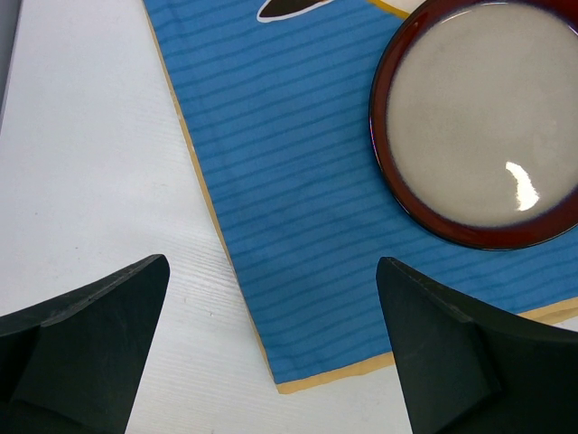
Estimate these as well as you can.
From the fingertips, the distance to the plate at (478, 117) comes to 223 mm.
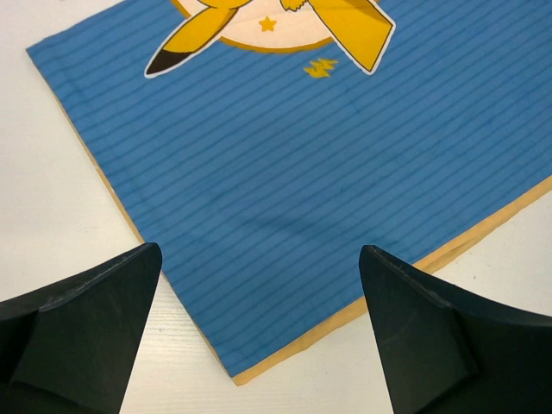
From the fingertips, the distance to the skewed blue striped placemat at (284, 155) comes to 188 mm.
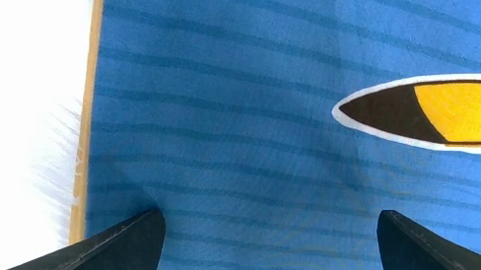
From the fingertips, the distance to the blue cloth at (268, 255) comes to 21 mm.
